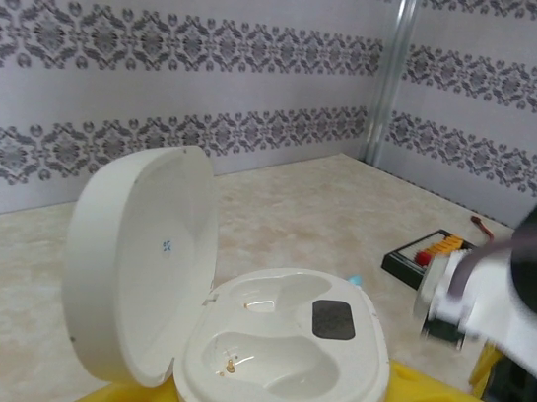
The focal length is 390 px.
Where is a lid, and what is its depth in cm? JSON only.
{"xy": [141, 245], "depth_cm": 7.5}
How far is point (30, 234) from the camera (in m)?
0.444
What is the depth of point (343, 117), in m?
0.816
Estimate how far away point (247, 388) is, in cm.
6.2
